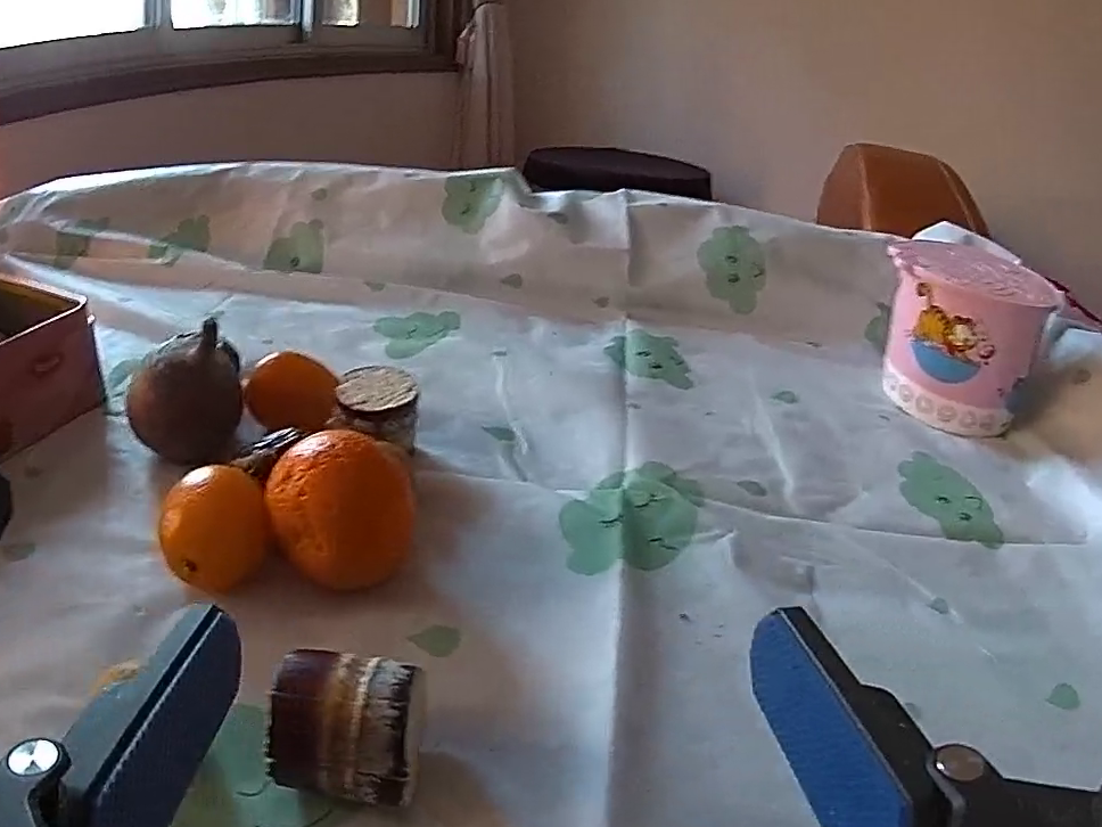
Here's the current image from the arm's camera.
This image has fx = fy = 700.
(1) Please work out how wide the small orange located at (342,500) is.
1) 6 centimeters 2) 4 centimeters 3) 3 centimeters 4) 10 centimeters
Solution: 2
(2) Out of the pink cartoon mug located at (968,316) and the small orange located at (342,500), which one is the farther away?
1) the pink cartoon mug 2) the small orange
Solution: 1
